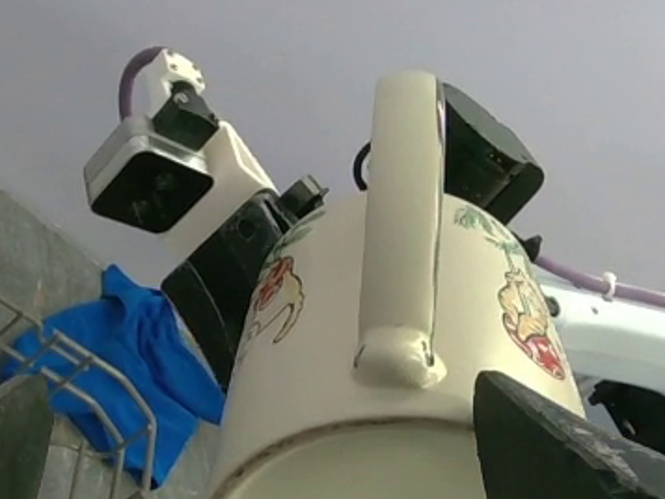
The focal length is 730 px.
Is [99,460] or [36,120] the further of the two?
[36,120]

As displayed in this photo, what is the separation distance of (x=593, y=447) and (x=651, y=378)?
41.0 centimetres

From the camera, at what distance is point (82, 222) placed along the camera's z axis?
768 mm

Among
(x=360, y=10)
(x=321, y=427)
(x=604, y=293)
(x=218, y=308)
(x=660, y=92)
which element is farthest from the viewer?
(x=660, y=92)

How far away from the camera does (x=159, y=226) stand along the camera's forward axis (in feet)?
1.03

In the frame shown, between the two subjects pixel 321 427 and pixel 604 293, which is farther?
pixel 604 293

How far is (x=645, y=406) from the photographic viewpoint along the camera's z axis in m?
0.54

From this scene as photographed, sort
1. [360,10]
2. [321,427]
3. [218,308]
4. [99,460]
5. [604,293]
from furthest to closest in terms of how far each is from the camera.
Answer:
1. [360,10]
2. [99,460]
3. [604,293]
4. [218,308]
5. [321,427]

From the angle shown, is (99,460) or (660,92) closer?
(99,460)

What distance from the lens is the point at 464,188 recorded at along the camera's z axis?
0.34m

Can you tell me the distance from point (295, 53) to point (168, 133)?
1.464 ft

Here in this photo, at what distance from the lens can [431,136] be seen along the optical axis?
0.17 metres

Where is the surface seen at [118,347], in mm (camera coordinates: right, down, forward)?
(-201, 92, 665)

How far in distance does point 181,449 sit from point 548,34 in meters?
0.53

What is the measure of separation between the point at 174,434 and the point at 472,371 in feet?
1.79

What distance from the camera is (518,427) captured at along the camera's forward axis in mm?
122

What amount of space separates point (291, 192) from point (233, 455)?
14.2 cm

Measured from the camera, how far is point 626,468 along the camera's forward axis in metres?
0.09

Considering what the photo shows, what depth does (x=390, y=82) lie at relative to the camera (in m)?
0.18

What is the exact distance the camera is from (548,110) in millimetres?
773

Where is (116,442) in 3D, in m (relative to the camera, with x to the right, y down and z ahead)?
(-0.181, 0.162, 0.590)

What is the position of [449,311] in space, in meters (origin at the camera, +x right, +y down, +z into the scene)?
(0.028, 0.016, 0.181)

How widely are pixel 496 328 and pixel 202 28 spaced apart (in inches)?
22.90
